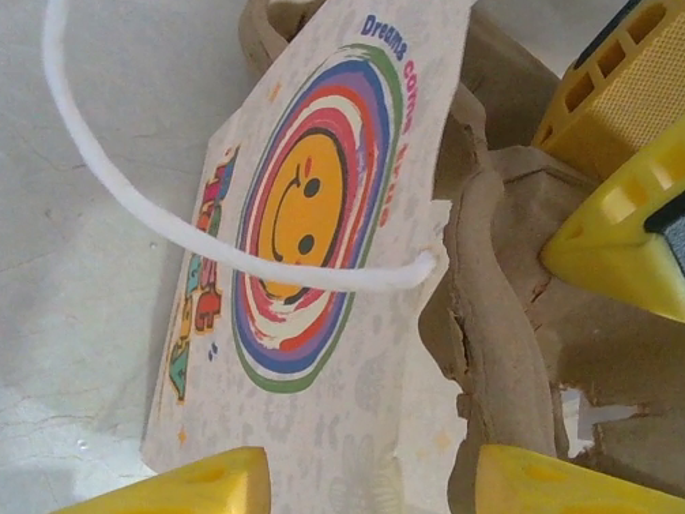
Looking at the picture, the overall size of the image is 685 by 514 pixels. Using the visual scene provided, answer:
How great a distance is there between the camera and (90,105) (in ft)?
1.129

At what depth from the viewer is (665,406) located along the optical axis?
131 millimetres

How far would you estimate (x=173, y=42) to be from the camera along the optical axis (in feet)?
1.231

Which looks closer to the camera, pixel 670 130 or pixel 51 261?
pixel 670 130

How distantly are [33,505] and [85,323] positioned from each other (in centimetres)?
10.1

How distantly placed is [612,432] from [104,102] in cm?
33.9

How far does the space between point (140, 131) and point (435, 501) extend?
336mm

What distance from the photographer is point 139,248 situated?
1.118 ft

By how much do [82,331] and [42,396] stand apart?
40 millimetres

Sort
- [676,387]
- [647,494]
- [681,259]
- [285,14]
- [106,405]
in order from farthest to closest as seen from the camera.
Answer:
1. [285,14]
2. [106,405]
3. [676,387]
4. [681,259]
5. [647,494]

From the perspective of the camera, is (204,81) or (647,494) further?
(204,81)

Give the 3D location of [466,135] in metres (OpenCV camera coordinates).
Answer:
(0.031, -0.031, 0.135)

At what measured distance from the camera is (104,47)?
0.354 meters

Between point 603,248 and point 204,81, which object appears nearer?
point 603,248

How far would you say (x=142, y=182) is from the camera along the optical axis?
13.75 inches

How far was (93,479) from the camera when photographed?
307 mm

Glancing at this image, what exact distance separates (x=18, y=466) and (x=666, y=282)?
0.324 meters

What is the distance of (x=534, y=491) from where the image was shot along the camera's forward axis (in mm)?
70

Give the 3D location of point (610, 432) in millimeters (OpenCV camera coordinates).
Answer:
(73, 48, 139)

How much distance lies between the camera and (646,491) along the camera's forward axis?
2.72 inches

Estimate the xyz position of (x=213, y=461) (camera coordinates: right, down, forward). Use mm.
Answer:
(-20, 32, 83)

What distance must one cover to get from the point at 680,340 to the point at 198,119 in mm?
326

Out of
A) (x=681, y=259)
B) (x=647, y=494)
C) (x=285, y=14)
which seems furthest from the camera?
(x=285, y=14)
